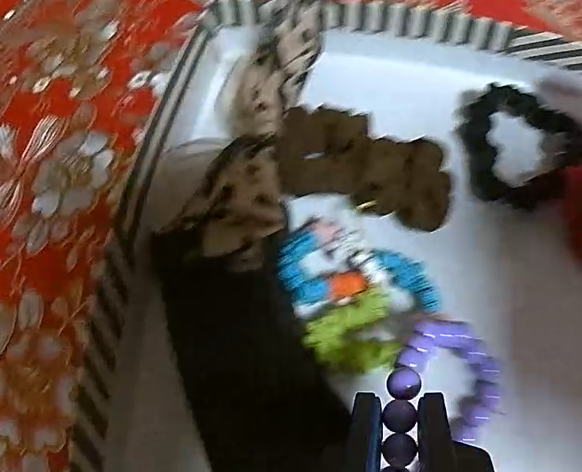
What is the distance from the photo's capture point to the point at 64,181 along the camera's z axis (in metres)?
0.216

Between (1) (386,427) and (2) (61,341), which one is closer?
(1) (386,427)

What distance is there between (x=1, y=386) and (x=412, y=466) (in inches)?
6.92

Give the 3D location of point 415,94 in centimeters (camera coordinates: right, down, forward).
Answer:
(5.7, -6.9, 21.6)

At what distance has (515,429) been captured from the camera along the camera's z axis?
14.9 cm

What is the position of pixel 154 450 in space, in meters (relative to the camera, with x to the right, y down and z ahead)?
(-0.054, 0.076, 0.156)

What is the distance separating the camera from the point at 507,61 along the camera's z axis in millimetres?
210

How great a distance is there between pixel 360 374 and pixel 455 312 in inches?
1.73

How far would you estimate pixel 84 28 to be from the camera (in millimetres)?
270

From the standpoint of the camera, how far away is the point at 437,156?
0.185 meters

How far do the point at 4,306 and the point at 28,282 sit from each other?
17 millimetres

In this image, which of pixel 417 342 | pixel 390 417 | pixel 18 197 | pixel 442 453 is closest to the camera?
pixel 442 453

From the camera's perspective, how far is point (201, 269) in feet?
0.521

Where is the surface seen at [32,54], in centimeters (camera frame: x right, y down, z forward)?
(-17.9, -12.2, 26.7)

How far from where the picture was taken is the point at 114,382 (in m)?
0.154

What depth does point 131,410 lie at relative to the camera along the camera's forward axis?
16.0 centimetres

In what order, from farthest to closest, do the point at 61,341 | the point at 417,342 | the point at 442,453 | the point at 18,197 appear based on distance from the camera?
the point at 18,197, the point at 61,341, the point at 417,342, the point at 442,453

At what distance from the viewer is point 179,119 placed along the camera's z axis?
20.0cm

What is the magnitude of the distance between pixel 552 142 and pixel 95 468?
9.38 inches

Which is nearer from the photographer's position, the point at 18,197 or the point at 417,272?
the point at 417,272

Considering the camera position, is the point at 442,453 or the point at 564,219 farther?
the point at 564,219

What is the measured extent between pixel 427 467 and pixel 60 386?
0.155m
